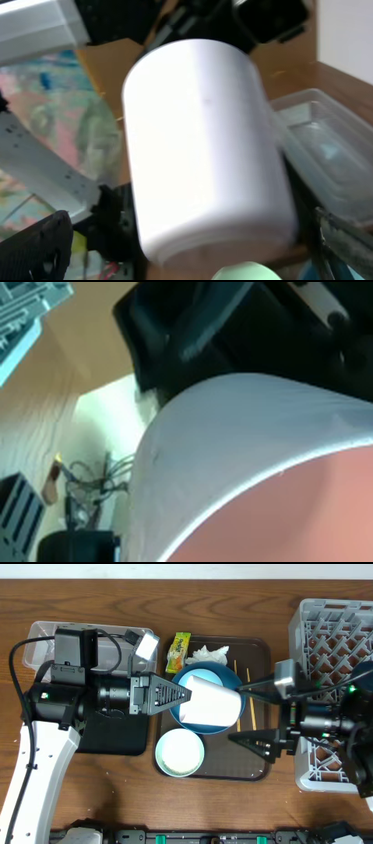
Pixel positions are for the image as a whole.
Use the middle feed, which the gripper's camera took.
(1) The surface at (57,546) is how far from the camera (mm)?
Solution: ~474 mm
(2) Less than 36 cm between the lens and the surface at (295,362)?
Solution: yes
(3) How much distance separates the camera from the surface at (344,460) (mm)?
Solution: ~145 mm
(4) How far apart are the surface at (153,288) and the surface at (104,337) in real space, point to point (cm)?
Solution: ~80.2 cm
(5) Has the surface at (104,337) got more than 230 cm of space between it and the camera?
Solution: no
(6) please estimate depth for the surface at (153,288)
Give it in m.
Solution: ~0.184 m
